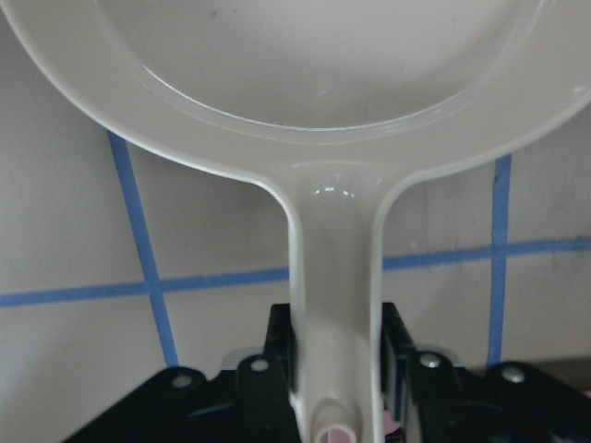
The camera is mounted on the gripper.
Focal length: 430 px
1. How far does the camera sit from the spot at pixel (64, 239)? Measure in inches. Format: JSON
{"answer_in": 11.6}
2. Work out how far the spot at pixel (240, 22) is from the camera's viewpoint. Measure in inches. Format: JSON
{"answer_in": 7.1}
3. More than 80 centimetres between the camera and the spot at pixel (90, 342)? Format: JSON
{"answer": false}
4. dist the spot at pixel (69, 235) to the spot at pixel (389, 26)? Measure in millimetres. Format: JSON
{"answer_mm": 242}
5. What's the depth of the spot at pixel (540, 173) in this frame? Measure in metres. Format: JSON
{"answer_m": 0.282}
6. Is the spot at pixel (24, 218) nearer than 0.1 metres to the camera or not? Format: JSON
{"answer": false}
